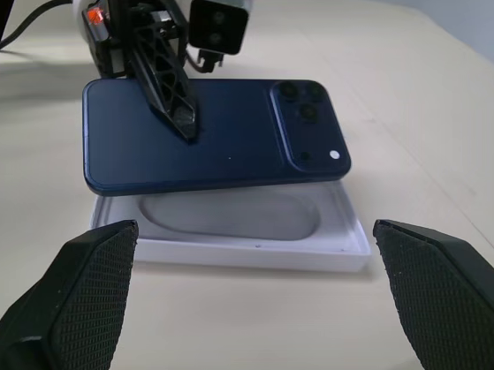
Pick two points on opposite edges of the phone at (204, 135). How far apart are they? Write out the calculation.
Physical span ≈ 15.5 cm
Opposite edges: (84, 138), (340, 132)
Apparent span = √((340 − 84)² + (138 − 132)²) = 256 px
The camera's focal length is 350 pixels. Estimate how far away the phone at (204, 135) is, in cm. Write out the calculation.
Distance = focal length × physical span / apparent span = 350 × 15.5 / 256 = 21.2 cm
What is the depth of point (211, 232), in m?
0.228
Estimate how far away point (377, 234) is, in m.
0.099
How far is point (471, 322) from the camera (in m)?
0.062
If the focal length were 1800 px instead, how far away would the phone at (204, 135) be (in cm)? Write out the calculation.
Distance = focal length × physical span / apparent span = 1800 × 15.5 / 256 = 109.0 cm
